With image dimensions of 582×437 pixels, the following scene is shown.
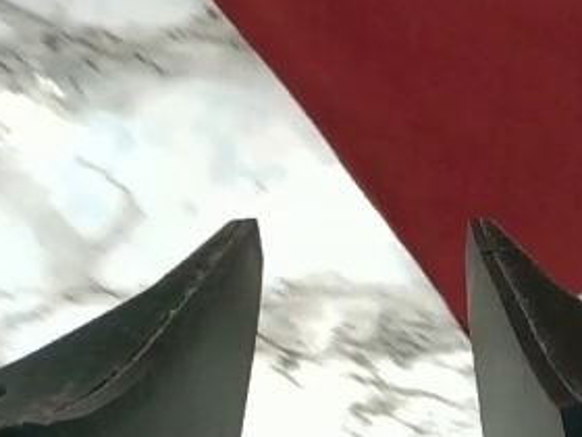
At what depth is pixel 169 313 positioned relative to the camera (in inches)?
4.07

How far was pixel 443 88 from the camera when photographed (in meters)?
0.228

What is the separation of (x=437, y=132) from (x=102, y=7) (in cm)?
10.0

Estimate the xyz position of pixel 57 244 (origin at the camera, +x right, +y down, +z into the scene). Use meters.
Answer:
(-0.069, 0.007, 0.255)

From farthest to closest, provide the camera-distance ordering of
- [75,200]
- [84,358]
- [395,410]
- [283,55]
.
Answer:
[395,410] > [75,200] > [283,55] > [84,358]

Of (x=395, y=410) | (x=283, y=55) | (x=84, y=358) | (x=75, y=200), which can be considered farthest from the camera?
(x=395, y=410)

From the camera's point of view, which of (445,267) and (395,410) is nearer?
(445,267)

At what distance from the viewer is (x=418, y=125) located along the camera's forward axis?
231 millimetres

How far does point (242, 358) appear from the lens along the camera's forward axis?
0.138m

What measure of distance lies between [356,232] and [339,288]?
0.065ft

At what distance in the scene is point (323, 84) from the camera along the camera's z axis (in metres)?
0.226

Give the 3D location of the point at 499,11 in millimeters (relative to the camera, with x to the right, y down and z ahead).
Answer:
(59, -59, 222)

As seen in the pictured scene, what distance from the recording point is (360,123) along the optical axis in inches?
9.08

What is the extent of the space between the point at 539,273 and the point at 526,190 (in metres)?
0.131

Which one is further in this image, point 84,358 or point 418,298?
point 418,298

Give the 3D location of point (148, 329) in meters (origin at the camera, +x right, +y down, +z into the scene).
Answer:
(-0.016, 0.013, 0.098)

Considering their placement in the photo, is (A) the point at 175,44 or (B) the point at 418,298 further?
(B) the point at 418,298

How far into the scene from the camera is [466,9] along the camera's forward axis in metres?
0.221

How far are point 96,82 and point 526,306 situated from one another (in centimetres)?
16.8

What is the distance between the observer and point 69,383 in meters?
0.083

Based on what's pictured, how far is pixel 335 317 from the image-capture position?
0.269 metres

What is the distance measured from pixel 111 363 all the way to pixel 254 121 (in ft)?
0.525

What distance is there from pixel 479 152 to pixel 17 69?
0.133 meters
